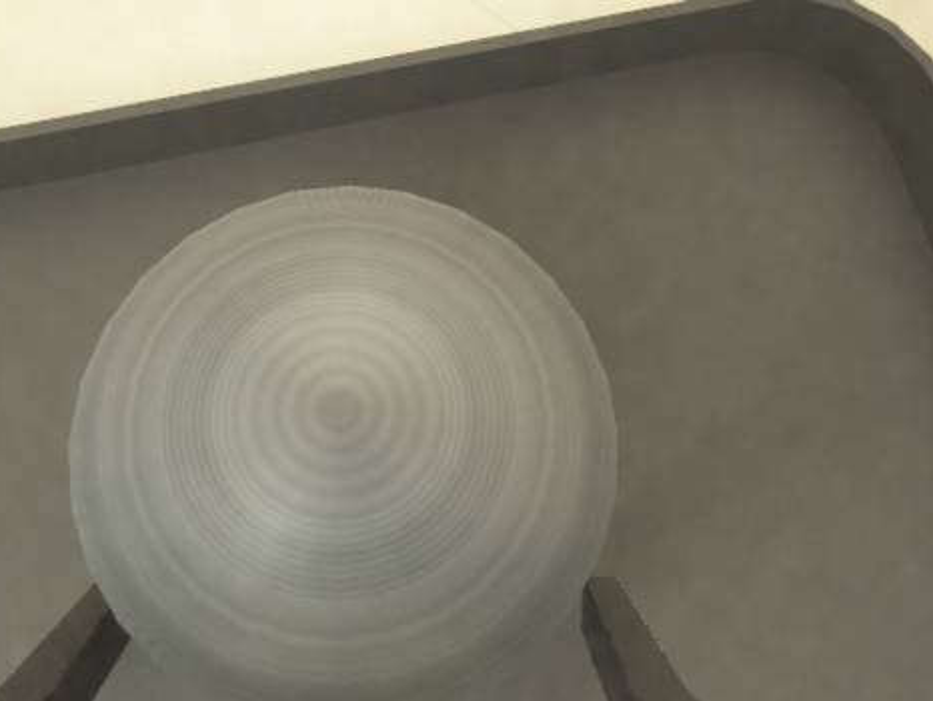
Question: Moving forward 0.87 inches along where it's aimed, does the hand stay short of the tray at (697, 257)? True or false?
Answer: True.

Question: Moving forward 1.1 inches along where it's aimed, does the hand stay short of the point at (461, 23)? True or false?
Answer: True.

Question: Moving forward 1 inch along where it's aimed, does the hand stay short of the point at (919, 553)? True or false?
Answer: False.

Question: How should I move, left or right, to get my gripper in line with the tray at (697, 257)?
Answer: Right.

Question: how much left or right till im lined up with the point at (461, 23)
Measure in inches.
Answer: Right by 0.7 inches.

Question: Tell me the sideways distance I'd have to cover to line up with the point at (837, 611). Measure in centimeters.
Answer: Right by 8.2 centimeters.

